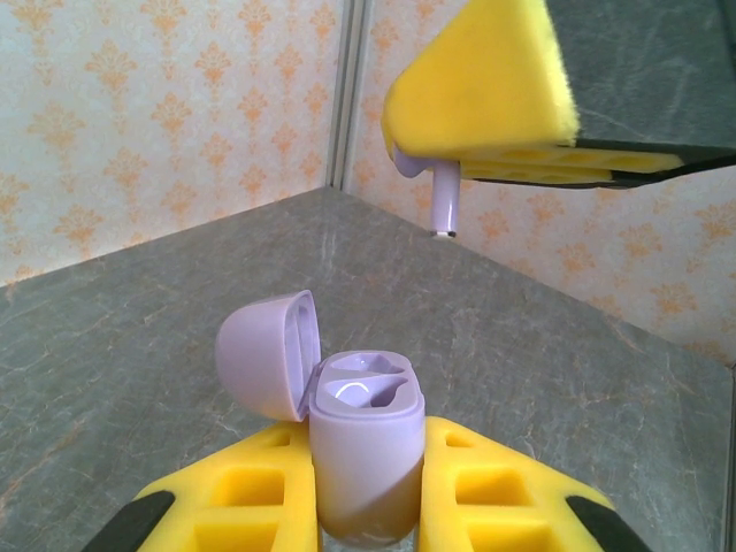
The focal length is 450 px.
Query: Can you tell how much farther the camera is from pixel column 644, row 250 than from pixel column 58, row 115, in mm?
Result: 131 mm
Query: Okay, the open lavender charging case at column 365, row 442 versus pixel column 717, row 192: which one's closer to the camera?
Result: The open lavender charging case at column 365, row 442
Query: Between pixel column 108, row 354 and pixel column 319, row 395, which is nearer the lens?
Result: Pixel column 319, row 395
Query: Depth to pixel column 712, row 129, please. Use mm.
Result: 81 mm
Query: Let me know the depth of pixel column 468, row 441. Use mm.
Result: 77 mm
